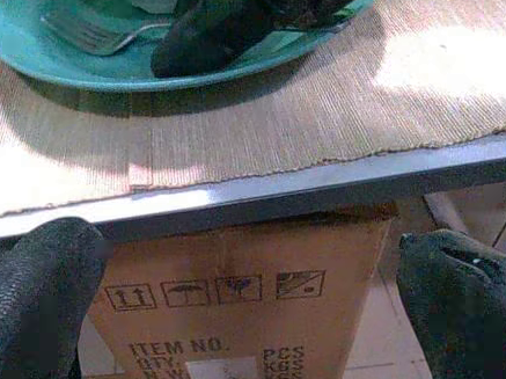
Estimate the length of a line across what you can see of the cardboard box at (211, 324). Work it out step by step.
True span ≈ 30.0 cm
Edge pixels: (104, 339), (363, 304)
Apparent span = √((363 − 104)² + (339 − 304)²) = 261 px
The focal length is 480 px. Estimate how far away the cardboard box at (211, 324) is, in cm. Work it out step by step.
Depth = focal length × true span / apparent span = 480 × 30.0 / 261 = 55.2 cm
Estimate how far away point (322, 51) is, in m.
0.250
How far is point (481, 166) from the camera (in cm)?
18.8
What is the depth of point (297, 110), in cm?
22.4
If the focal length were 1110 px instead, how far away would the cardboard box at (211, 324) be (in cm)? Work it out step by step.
Depth = focal length × true span / apparent span = 1110 × 30.0 / 261 = 127.6 cm
